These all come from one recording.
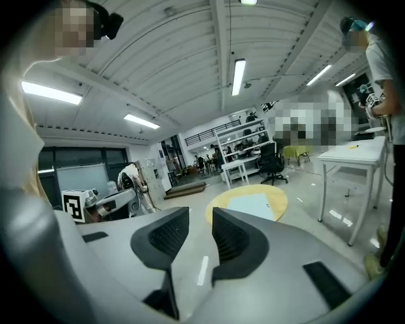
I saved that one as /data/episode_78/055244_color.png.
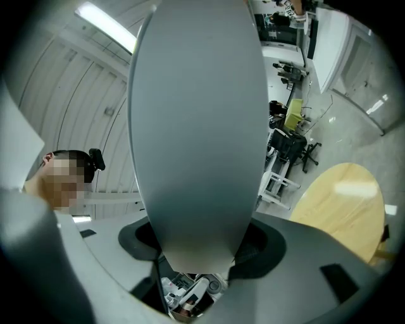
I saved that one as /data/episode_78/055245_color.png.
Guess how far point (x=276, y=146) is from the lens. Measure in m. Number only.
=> 2.16
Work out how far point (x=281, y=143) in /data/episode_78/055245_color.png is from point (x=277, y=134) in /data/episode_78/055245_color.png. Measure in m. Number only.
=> 0.29
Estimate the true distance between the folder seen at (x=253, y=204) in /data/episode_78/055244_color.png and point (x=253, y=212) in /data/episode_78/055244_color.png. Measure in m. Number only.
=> 0.07
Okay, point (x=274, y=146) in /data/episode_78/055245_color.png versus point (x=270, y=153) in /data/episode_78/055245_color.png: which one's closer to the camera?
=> point (x=274, y=146) in /data/episode_78/055245_color.png
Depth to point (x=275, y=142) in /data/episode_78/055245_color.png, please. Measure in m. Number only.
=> 2.18
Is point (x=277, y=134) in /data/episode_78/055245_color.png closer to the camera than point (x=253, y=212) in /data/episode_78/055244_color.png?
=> no
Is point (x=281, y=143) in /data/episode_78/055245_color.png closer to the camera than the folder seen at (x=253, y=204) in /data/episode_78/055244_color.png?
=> no
